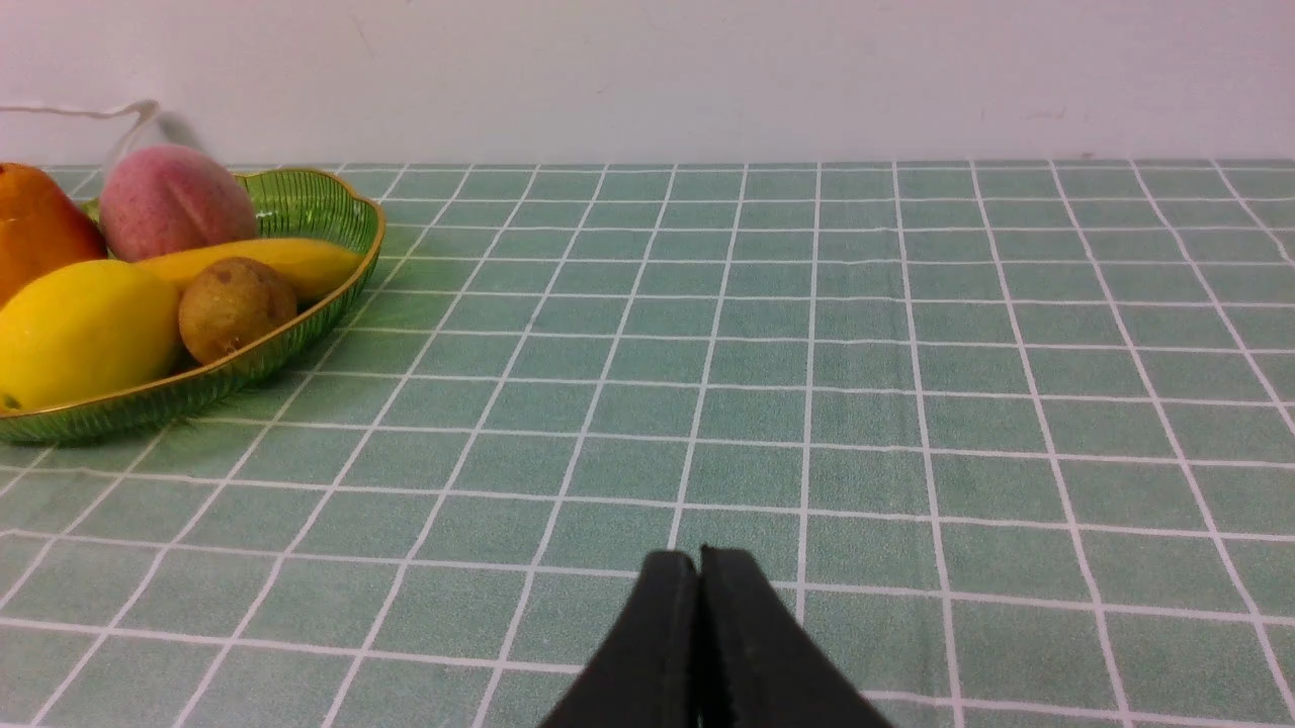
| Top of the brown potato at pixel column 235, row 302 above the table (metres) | 0.05 |
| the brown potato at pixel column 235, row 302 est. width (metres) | 0.05 |
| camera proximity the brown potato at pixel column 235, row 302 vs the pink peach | brown potato |
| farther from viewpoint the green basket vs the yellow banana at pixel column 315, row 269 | green basket |
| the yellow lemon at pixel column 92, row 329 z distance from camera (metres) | 0.40 |
